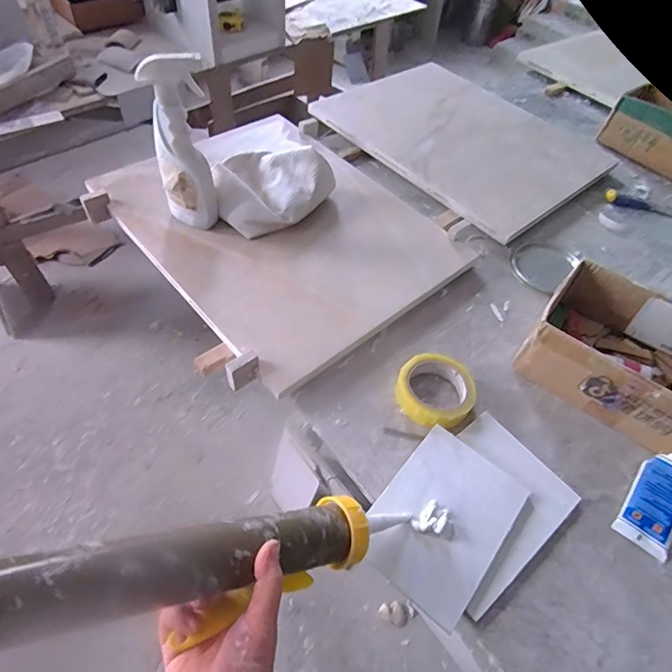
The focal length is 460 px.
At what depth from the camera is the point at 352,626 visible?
117.5cm

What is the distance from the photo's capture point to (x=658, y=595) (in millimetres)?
499

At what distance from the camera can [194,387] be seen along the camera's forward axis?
156.6 centimetres

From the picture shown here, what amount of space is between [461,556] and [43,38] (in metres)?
1.78

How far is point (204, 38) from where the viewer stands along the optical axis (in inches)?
56.38

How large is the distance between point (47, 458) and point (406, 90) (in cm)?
143.9

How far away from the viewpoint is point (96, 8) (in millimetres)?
1477

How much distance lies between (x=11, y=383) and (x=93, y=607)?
153.2 centimetres

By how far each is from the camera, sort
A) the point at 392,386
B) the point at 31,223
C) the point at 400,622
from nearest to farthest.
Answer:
1. the point at 392,386
2. the point at 400,622
3. the point at 31,223

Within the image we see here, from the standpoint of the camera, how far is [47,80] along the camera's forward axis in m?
1.22

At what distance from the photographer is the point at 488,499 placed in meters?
0.53

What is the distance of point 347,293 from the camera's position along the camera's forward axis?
690mm

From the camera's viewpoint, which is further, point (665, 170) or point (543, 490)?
point (665, 170)

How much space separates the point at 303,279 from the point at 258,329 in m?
0.12

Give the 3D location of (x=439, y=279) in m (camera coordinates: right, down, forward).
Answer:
(0.162, -0.089, 0.718)

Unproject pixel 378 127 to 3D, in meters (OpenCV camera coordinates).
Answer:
(0.091, -0.451, 0.986)

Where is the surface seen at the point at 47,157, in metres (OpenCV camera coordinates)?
(-1.401, -0.866, 2.214)

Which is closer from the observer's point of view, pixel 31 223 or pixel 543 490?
pixel 543 490

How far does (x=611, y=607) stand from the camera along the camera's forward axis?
1.605ft

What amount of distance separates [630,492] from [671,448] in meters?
0.09

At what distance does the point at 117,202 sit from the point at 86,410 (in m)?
0.95

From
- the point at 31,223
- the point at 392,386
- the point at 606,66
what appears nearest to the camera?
the point at 392,386

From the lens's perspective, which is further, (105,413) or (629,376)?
(105,413)
